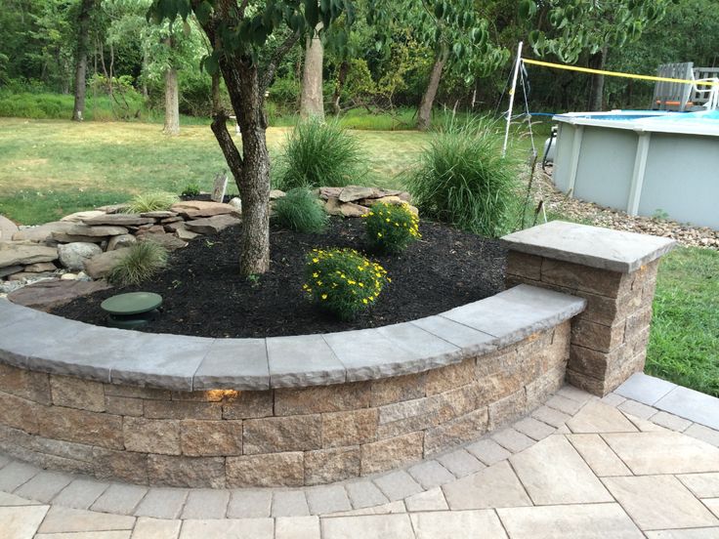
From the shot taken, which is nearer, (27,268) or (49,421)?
(49,421)

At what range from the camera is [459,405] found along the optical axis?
2385mm

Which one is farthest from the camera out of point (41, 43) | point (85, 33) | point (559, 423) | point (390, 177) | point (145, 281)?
point (41, 43)

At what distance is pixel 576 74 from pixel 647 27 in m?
17.2

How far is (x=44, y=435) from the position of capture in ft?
7.13

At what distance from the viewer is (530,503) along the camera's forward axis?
212cm

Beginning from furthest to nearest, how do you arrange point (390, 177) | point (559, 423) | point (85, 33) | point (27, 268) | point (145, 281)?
point (85, 33)
point (390, 177)
point (27, 268)
point (145, 281)
point (559, 423)

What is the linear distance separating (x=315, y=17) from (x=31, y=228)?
153 inches

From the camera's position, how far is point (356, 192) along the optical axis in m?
4.76

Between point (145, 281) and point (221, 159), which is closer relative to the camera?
point (145, 281)

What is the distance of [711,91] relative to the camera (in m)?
11.3

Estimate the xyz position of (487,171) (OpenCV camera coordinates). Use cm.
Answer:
(105, -81, 485)

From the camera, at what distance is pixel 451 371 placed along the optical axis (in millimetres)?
2312

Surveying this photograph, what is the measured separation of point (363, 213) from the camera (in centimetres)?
464

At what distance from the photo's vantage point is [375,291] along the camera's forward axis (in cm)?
281

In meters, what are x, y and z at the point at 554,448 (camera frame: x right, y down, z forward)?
(0.81, 0.74, 2.46)

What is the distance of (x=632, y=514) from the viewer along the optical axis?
209 cm

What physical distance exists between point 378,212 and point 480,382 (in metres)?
1.59

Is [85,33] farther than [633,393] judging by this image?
Yes

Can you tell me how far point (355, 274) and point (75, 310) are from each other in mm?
1525

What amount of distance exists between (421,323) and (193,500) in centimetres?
111

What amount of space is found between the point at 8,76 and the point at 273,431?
20.3m

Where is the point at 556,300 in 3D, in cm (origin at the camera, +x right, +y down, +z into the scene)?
(92, 14, 276)
